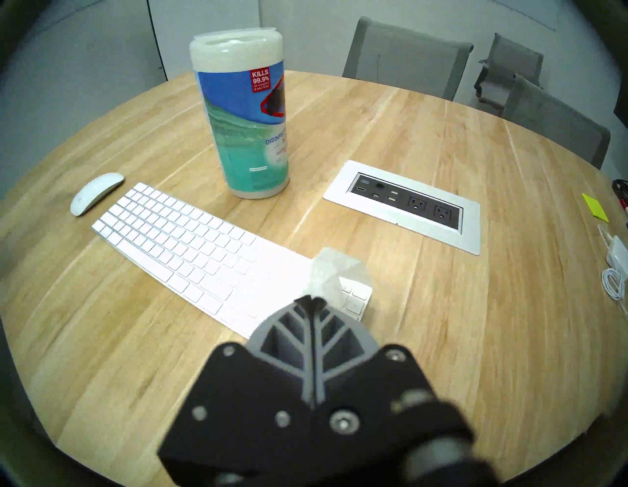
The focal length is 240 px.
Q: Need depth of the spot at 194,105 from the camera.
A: About 60.0 cm.
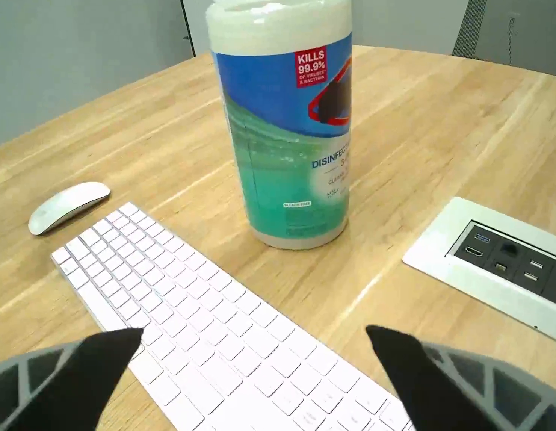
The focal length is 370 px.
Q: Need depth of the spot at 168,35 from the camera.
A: About 204.5 cm.
